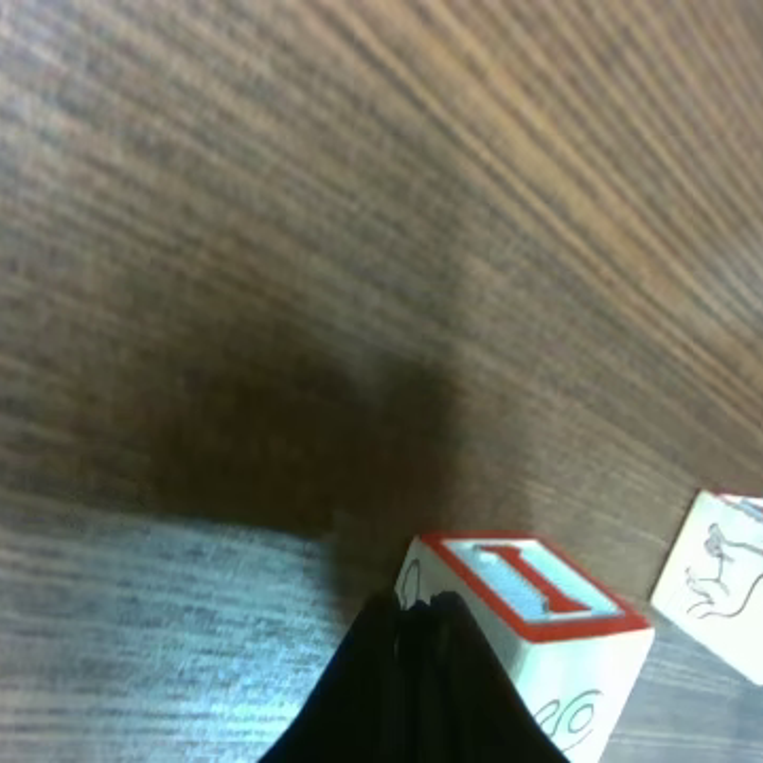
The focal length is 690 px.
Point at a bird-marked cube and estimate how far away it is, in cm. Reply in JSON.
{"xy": [571, 636], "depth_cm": 9.5}
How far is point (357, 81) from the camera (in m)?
0.083
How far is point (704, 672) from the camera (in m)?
0.189
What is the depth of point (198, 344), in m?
0.083
